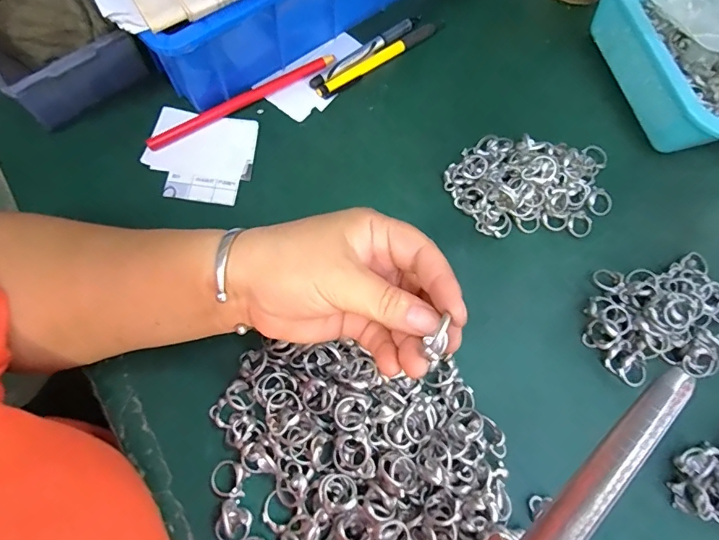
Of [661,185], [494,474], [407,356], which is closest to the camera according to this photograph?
[407,356]

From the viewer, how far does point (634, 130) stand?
0.384m

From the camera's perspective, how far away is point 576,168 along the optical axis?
0.348 meters

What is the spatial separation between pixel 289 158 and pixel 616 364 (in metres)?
0.291

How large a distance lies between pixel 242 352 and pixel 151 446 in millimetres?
79

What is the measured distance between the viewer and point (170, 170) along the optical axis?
0.344m

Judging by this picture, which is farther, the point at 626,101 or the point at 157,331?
the point at 626,101

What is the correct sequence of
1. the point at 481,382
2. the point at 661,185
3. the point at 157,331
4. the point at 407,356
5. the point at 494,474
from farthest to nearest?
the point at 661,185
the point at 481,382
the point at 494,474
the point at 157,331
the point at 407,356

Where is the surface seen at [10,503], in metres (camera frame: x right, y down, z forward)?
(-0.129, 0.086, 0.164)

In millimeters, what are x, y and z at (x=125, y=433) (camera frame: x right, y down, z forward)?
(-151, 105, 287)

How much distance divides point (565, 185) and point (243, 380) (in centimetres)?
27.6

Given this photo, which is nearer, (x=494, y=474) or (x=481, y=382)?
(x=494, y=474)

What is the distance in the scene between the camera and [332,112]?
370mm

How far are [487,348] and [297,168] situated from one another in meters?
0.201

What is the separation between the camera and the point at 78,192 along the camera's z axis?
332 millimetres

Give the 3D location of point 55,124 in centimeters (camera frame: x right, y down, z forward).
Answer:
(-23.3, -11.2, 33.8)

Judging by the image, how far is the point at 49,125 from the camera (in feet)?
1.100

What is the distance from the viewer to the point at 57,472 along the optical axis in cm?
19.8

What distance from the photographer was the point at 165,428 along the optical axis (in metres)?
0.290

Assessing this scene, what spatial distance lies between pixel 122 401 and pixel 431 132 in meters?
0.310

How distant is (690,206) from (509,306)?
18.5cm

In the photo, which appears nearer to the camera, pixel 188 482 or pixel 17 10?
pixel 188 482

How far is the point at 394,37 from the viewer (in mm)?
384
